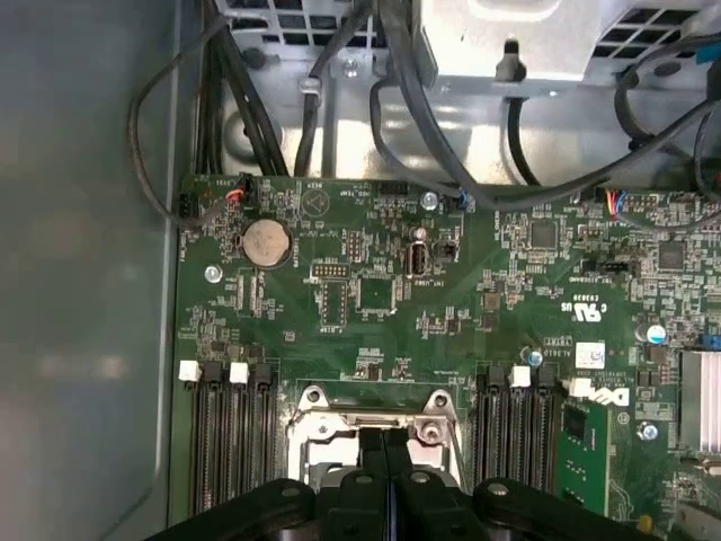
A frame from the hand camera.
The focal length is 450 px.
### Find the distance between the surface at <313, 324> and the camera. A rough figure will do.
20 cm.

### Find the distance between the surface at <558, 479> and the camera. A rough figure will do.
19 cm.

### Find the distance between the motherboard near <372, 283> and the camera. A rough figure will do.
20 cm.

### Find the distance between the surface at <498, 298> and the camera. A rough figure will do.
20 cm.

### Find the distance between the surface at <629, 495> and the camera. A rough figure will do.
20 cm.

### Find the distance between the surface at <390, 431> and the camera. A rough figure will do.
15 cm.

